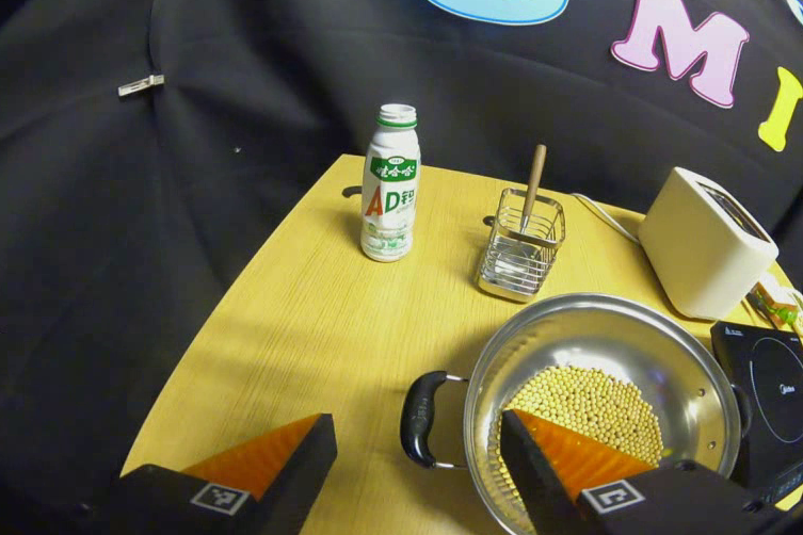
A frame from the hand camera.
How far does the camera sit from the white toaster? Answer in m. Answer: roughly 0.334 metres
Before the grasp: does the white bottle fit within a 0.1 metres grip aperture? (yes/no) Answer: yes
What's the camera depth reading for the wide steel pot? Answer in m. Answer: roughly 0.303 metres
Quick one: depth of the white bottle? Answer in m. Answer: roughly 0.323 metres
